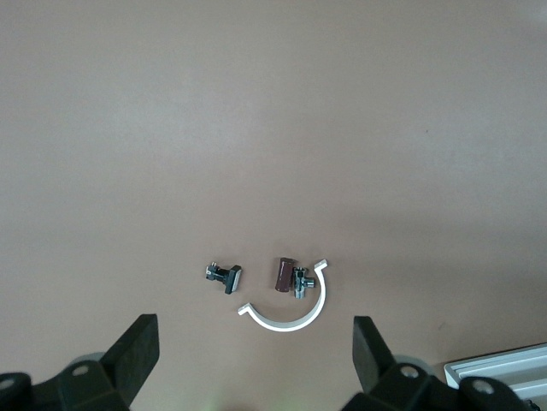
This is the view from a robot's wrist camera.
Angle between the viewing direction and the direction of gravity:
7°
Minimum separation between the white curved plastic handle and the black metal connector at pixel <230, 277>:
3.8 cm
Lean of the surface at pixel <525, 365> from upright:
88°
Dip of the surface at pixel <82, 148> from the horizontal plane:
0°
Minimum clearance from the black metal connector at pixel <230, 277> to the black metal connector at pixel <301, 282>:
10.0 cm
